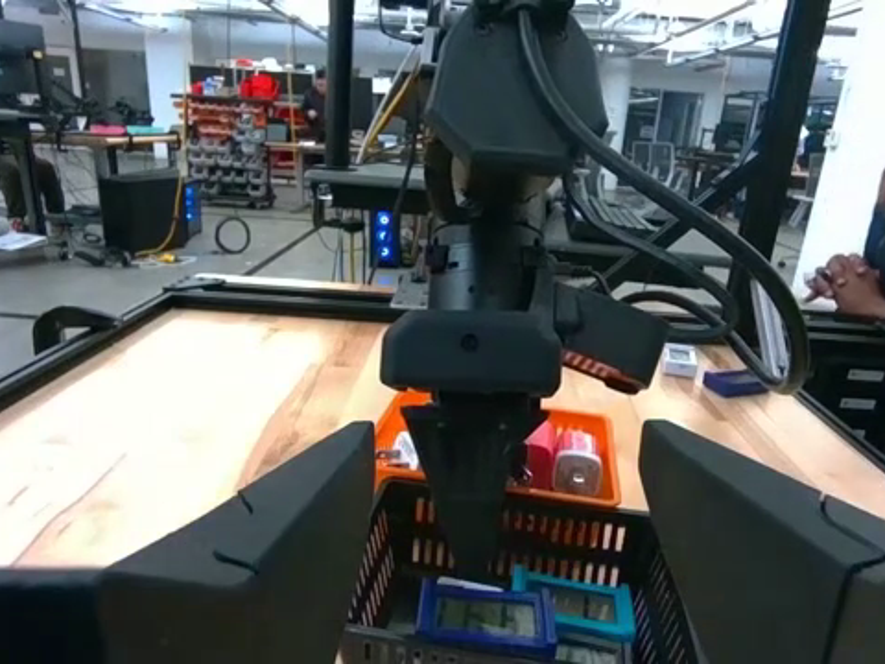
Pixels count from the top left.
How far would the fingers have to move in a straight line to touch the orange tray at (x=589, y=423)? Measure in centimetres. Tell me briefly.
Around 31.4 centimeters to the orange tray.

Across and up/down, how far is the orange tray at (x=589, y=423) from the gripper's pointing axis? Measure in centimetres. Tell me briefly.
Move 8.0 centimeters to the right and 14.0 centimeters down.

